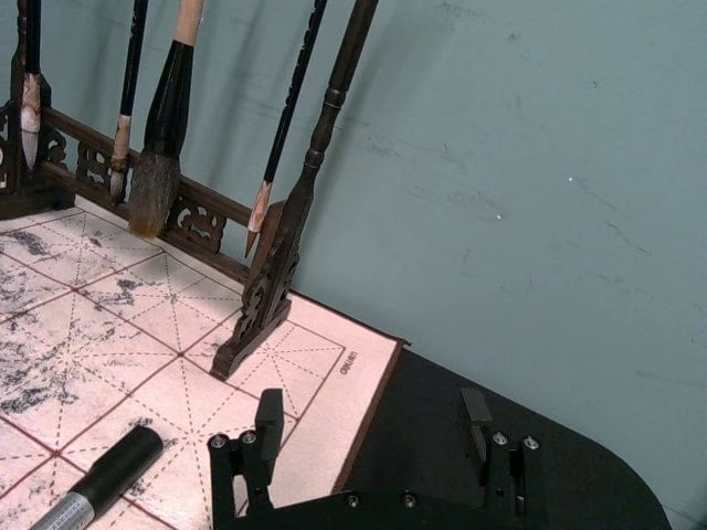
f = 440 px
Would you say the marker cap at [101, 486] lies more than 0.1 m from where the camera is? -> Yes
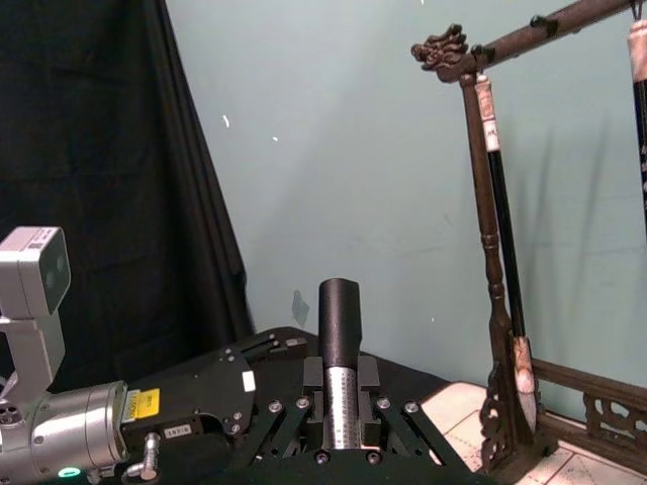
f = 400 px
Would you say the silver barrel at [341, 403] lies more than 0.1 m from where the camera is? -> Yes
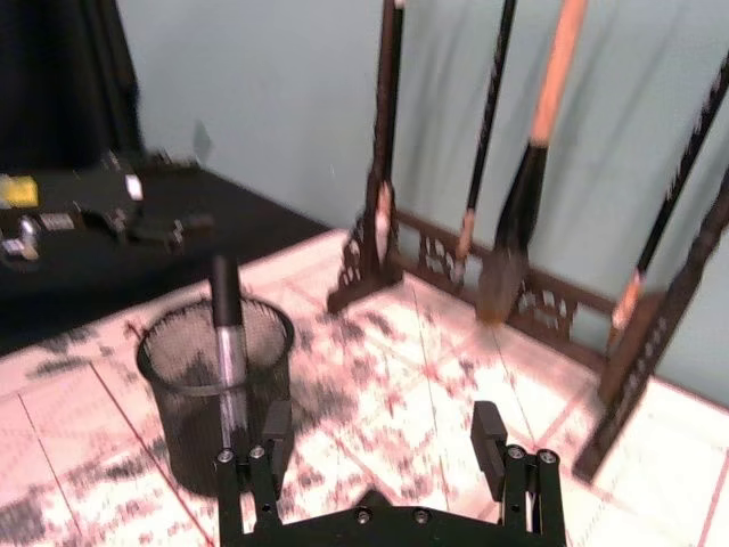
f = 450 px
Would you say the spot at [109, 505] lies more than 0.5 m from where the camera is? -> No
